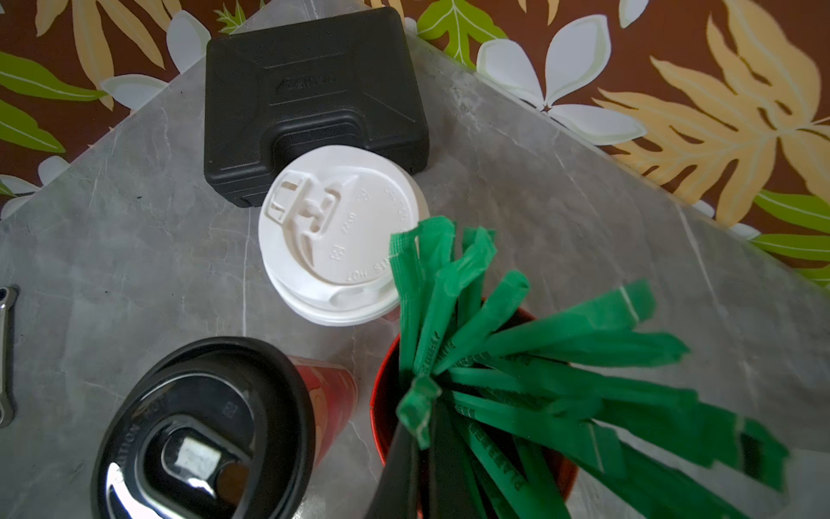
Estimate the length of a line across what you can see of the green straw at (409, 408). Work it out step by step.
Physical span ≈ 1.0 cm
Edge pixels: (397, 406), (431, 413)
Span in pixels = √((431 − 397)² + (413 − 406)²) = 35 px
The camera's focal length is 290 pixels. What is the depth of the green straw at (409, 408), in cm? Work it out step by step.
Depth = focal length × physical span / span in pixels = 290 × 1.0 / 35 = 8.3 cm
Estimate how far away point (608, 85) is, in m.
0.325
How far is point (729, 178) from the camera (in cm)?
31.2
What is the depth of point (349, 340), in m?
0.302
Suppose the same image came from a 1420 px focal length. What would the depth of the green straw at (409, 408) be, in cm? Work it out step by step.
Depth = focal length × physical span / span in pixels = 1420 × 1.0 / 35 = 40.6 cm
